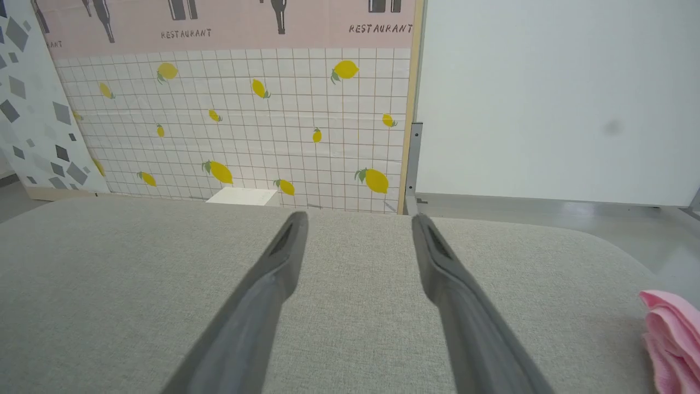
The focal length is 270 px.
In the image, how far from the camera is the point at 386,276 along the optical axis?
0.312 m

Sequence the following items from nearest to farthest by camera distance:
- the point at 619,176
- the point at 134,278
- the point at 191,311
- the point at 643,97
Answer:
the point at 191,311 → the point at 134,278 → the point at 643,97 → the point at 619,176

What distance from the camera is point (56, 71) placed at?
36.10 inches

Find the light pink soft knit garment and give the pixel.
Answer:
(670, 339)

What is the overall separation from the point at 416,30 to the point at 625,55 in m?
0.698

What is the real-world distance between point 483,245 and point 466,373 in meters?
0.349

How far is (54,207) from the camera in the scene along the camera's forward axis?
0.500m

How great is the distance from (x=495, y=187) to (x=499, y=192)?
0.027 metres

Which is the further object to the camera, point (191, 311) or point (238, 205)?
point (238, 205)

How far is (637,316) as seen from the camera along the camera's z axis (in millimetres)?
269

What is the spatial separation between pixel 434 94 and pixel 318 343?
0.924 metres

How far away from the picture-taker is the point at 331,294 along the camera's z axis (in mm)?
289

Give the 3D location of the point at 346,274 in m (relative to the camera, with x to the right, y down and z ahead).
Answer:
(-0.004, 0.092, 0.316)

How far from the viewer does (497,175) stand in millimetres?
1047

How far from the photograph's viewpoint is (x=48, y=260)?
1.109 feet

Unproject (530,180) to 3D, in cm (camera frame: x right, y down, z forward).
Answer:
(70.0, -6.1, 103.8)

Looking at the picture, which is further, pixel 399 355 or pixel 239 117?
pixel 239 117

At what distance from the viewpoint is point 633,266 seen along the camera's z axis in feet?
1.134
